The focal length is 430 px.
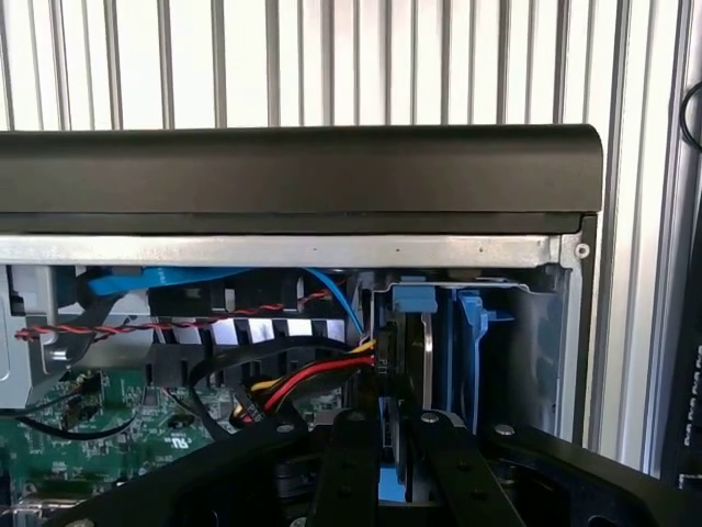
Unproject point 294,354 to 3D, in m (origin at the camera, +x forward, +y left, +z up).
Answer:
(0.236, 0.031, -0.047)

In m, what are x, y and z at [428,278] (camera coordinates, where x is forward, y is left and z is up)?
(0.166, -0.030, -0.004)

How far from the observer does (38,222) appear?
6.10 inches

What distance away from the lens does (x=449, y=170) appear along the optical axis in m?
0.14

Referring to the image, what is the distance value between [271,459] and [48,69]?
1.196 feet

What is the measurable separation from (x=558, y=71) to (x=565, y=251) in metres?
0.22

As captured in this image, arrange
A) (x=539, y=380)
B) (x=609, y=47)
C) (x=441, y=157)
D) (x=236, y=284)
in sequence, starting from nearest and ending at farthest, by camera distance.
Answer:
(x=441, y=157), (x=539, y=380), (x=236, y=284), (x=609, y=47)

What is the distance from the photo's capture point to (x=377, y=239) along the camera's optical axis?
148 millimetres

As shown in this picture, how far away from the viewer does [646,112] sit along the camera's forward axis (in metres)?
0.31

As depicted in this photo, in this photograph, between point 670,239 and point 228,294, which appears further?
point 670,239

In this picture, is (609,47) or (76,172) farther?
(609,47)

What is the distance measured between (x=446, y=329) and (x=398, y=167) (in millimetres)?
94

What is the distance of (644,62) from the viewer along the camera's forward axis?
301 mm

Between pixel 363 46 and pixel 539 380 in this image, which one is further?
pixel 363 46

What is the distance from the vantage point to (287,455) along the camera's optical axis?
0.323ft

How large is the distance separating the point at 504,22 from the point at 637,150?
0.438 feet

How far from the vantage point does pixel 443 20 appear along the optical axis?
305mm

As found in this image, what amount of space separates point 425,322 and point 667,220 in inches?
10.04

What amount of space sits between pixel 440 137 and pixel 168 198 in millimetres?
96

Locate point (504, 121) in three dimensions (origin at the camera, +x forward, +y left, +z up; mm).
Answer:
(312, -111, 107)

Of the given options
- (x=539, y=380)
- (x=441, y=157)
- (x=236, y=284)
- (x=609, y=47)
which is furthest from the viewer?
(x=609, y=47)

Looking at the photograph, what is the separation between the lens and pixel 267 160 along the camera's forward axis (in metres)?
0.15

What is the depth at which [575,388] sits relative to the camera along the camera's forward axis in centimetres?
15.2
